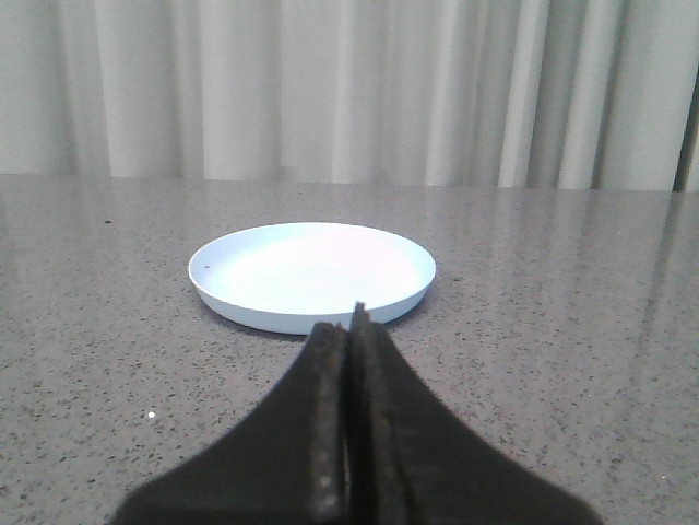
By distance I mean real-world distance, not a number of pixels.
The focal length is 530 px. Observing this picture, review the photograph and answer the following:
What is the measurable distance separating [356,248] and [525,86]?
0.39 m

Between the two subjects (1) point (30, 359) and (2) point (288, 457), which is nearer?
(2) point (288, 457)

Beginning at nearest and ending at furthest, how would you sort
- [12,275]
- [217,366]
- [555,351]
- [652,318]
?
[217,366] < [555,351] < [652,318] < [12,275]

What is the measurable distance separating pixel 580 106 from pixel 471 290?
439 millimetres

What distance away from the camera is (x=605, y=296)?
40.5 cm

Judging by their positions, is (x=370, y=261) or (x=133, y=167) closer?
(x=370, y=261)

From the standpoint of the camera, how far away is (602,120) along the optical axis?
2.467 ft

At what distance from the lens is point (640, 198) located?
2.332ft

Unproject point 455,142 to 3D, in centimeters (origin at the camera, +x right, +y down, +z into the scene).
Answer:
(14.5, -13.1, 73.6)

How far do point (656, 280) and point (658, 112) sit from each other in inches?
15.48

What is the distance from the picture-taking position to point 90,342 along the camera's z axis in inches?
12.76

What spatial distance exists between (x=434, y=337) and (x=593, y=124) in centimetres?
52.7

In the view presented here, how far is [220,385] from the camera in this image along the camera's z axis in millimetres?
285

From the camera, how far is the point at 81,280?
1.351 feet

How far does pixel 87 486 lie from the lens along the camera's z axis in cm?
21.7

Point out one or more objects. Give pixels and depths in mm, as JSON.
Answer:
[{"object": "plate", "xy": [312, 273], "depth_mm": 436}]

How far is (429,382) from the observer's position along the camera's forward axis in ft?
0.96

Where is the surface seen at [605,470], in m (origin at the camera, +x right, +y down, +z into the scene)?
(0.110, 0.101, 0.234)
